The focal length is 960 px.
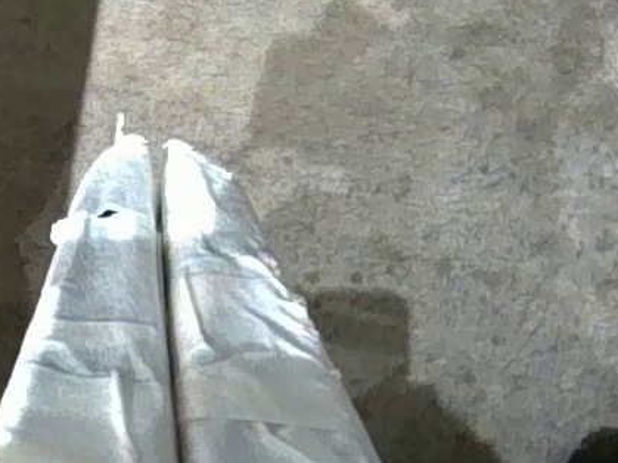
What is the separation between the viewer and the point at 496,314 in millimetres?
598

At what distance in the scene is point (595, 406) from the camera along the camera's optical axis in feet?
2.045

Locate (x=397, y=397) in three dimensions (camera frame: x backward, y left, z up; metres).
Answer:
(-0.594, -0.048, -0.098)

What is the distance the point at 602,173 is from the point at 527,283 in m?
0.074

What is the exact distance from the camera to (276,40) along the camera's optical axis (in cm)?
53.9

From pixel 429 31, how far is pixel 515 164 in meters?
0.090

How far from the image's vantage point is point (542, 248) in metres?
0.597

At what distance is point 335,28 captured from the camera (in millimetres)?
546

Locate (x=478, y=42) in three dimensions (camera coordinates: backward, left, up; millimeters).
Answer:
(-566, -88, 104)

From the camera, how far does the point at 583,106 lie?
587 millimetres

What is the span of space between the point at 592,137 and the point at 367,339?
168 millimetres

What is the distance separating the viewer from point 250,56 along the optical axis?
537 millimetres

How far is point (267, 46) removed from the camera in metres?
0.538

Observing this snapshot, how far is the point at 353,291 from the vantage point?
1.888ft

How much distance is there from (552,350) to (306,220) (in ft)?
0.545

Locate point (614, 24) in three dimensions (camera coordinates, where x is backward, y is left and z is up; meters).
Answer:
(-0.583, -0.161, 0.114)
